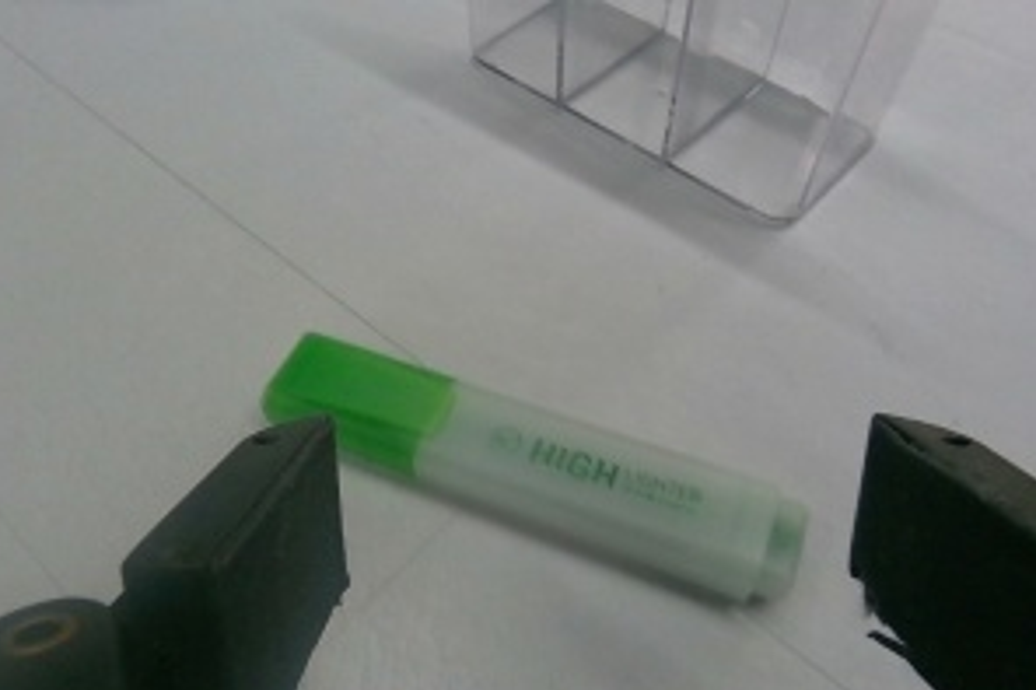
Operator: Judging by the image, how wide do you think the highlighter at <659, 509> is? Answer in a sentence.
Robot: The breadth of the highlighter at <659, 509> is about 2.4cm.
Operator: How far does the camera sit from the highlighter at <659, 509>? Answer in a sentence.
Robot: The depth of the highlighter at <659, 509> is 15.5cm.
Operator: I'm curious how long the highlighter at <659, 509> is. Answer in a sentence.
Robot: Measured end to end, the highlighter at <659, 509> is approximately 11.9cm.
Operator: Depth of the green cap at <386, 397> from the viewer? Answer in a sentence.
Robot: The distance from the camera to the green cap at <386, 397> is 16.9cm.
